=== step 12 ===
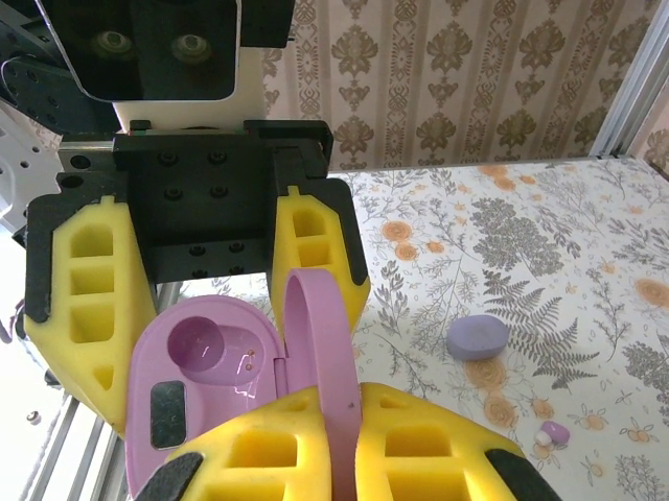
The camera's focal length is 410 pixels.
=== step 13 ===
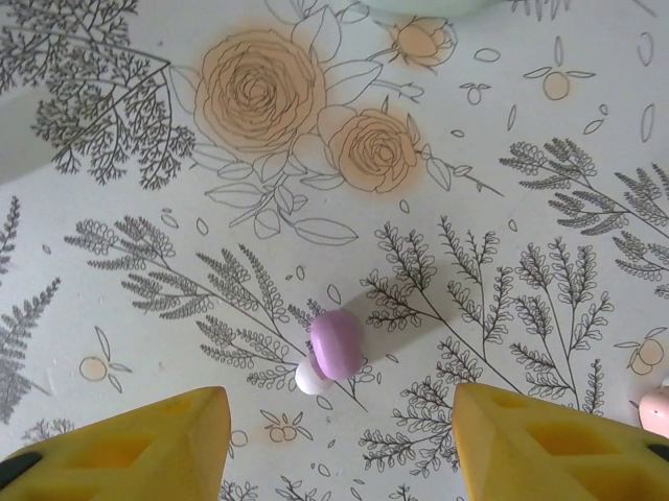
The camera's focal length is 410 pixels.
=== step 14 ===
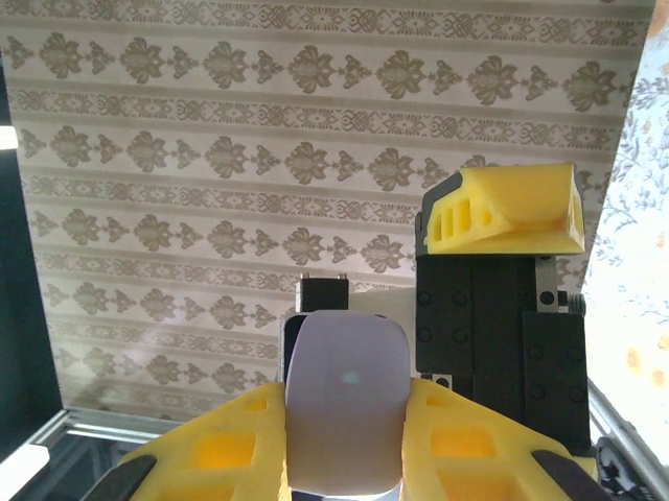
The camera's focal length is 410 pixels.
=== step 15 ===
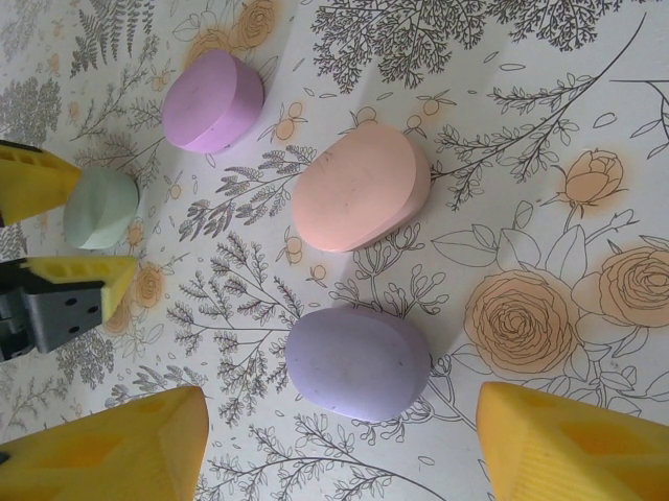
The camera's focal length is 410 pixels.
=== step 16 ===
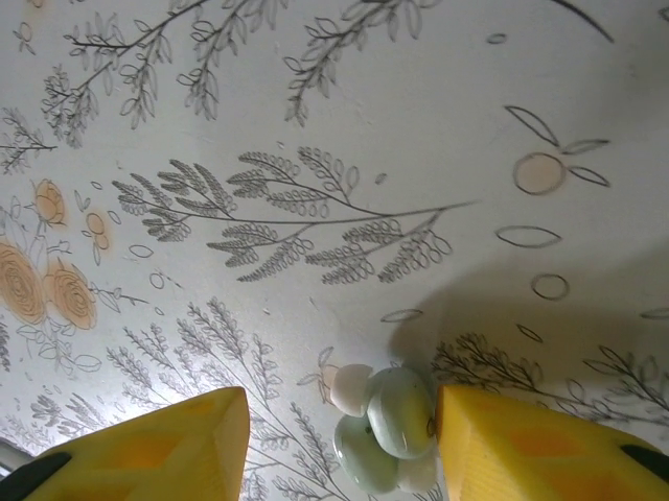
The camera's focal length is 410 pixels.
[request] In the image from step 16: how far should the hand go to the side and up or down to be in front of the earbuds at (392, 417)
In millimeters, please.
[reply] Right: 11 mm / down: 2 mm.
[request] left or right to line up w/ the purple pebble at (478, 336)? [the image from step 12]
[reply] Right.
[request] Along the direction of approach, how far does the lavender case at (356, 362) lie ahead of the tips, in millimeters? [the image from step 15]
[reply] 52 mm.
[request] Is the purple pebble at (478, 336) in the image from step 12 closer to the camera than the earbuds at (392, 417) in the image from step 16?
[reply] Nope.
